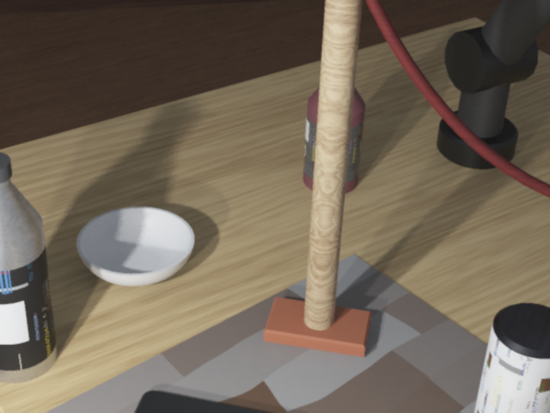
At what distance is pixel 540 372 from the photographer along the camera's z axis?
0.79 metres

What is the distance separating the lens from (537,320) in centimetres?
81.2

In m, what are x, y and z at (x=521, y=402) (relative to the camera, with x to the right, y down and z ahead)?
(0.196, 0.155, 0.809)

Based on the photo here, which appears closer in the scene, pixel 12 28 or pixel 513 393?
pixel 513 393

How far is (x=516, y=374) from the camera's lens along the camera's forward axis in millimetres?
797

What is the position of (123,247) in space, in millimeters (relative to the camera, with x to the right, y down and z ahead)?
(-160, 43, 1072)

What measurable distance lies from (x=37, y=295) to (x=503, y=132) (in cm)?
63.1

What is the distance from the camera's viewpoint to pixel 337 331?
3.132 ft

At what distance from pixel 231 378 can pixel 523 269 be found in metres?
0.35

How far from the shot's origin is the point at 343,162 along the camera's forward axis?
0.86 m

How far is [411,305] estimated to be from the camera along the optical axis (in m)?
1.01

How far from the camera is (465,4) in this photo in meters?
3.24

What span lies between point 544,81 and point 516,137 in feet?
0.77

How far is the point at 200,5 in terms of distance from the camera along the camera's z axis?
316.2 centimetres

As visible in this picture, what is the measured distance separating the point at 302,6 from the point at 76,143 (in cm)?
203.5

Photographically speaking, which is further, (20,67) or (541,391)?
(20,67)

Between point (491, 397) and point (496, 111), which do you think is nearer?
point (491, 397)
